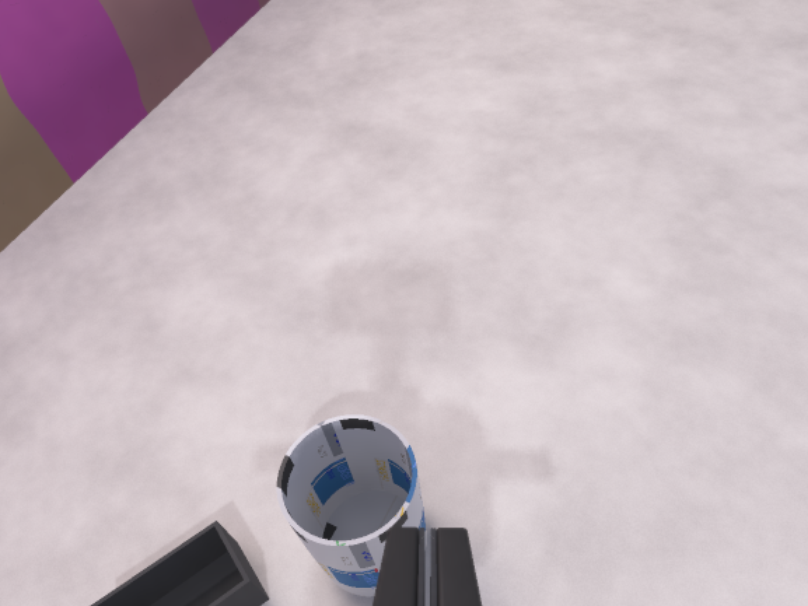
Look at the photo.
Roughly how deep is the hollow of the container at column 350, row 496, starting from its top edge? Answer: 7.6 cm
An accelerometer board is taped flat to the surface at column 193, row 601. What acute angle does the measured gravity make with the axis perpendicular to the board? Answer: 0 deg
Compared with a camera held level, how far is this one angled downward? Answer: 47 deg
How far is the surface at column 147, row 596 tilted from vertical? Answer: 1 deg
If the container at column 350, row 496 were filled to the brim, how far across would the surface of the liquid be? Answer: 5.6 cm
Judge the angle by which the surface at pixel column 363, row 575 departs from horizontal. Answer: 89 deg
